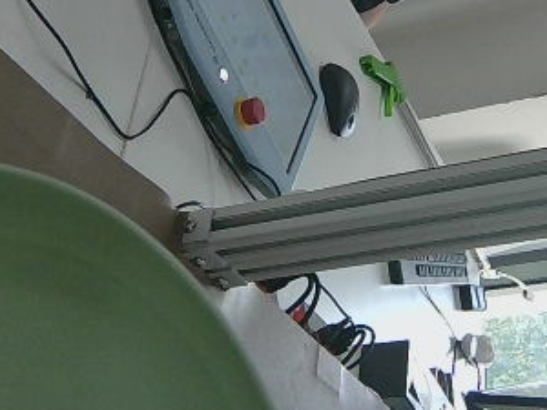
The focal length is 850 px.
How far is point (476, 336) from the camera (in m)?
1.646
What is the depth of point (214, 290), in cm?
61.3
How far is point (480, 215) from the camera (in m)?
0.531
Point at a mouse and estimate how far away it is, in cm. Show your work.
Pixel: (340, 88)
Edges: (339, 66), (339, 135)
Size in pixels = 135 - 66 = 69 px
Physical size ~ 9.9 cm
Depth = focal length * physical size / size in pixels = 850 * 9.9 / 69 = 122.0 cm
